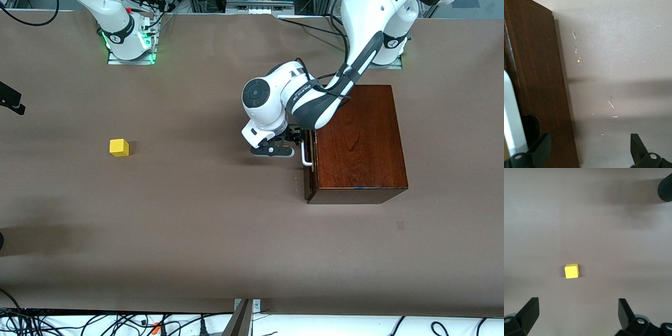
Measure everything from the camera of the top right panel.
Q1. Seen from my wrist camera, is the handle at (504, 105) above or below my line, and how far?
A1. 5.0cm up

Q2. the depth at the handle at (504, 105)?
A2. About 11.0cm

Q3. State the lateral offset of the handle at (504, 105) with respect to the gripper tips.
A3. 6.8cm left

